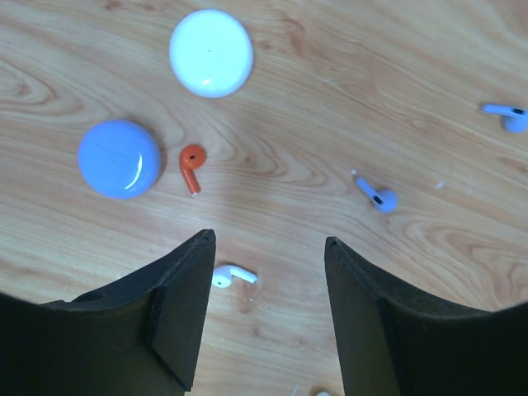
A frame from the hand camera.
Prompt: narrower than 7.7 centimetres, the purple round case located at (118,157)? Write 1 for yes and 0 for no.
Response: 1

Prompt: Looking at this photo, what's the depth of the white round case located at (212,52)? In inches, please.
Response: 7.4 inches

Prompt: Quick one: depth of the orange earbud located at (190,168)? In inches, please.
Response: 8.4 inches

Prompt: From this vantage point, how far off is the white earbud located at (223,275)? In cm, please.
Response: 22.3 centimetres

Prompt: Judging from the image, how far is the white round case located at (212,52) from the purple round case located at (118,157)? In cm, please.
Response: 8.4 centimetres

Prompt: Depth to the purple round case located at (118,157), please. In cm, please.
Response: 19.4 centimetres

